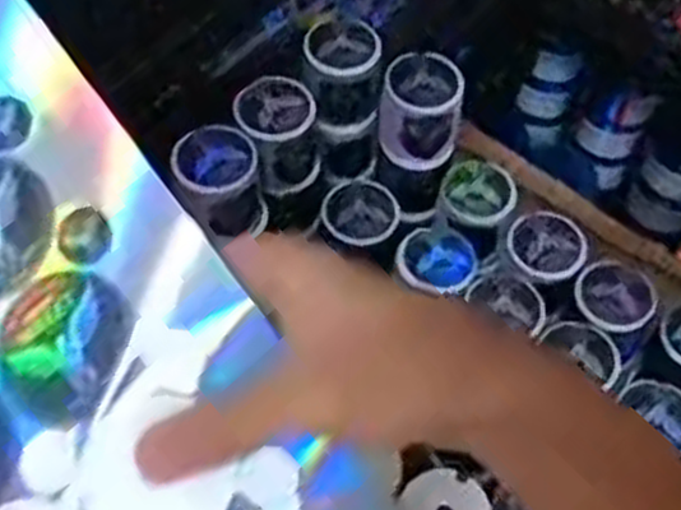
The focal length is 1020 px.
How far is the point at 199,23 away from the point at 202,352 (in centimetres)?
63.2

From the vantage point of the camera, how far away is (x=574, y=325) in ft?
2.23

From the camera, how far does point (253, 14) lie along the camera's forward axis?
37.59 inches

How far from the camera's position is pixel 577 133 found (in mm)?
1734

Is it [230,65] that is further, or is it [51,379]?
[230,65]

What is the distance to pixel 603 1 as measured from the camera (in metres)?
1.36

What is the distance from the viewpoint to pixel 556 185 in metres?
1.33

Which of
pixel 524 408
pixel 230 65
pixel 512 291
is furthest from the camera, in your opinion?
pixel 230 65

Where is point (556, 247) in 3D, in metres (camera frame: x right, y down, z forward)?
(0.152, -0.005, 0.713)

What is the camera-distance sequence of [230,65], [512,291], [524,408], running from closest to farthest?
[524,408] < [512,291] < [230,65]

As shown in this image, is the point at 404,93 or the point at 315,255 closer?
the point at 315,255

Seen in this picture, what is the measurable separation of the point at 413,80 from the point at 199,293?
421 mm

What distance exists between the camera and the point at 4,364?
0.34 m

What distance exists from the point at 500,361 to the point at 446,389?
0.02m

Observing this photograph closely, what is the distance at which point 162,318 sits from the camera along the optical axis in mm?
340

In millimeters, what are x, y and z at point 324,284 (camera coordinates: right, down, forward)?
(-5, 10, 343)

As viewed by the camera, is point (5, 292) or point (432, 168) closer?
point (5, 292)

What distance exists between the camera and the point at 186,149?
67.2 centimetres

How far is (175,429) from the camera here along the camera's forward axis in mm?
325

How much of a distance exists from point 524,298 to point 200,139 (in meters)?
0.24

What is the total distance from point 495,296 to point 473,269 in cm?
2.6

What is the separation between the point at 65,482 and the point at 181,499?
37 mm

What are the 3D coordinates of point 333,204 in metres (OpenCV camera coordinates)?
(-0.005, -0.037, 0.739)
